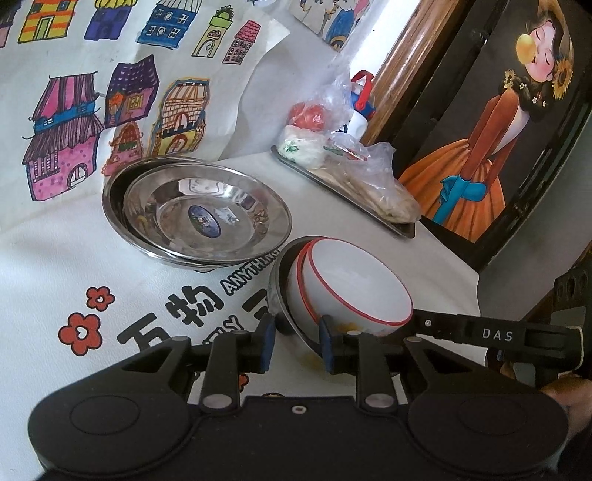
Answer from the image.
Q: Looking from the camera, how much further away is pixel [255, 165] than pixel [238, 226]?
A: Looks like 157 millimetres.
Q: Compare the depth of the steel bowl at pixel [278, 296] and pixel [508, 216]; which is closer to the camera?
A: Going with the steel bowl at pixel [278, 296].
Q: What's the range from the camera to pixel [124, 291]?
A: Approximately 170 millimetres.
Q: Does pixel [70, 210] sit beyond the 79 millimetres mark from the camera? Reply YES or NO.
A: YES
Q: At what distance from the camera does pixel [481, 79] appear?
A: Pixel [481, 79] sits about 625 millimetres away.
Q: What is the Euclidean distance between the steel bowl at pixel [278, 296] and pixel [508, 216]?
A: About 1381 millimetres.
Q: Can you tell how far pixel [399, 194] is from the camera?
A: The depth is 464 millimetres.
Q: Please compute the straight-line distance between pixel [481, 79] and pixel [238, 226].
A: Straight line: 939 millimetres.
